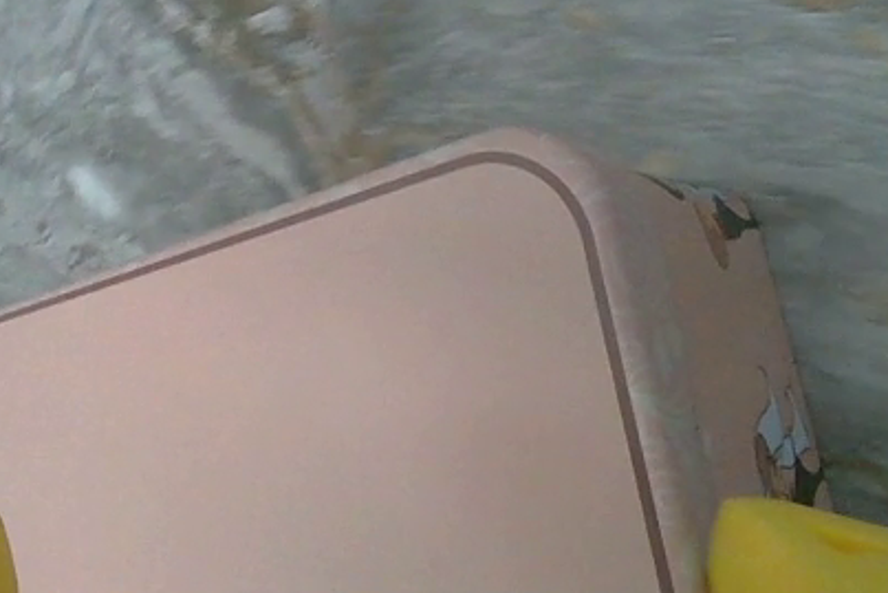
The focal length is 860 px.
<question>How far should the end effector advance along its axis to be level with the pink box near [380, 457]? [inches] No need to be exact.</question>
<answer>1 in.</answer>
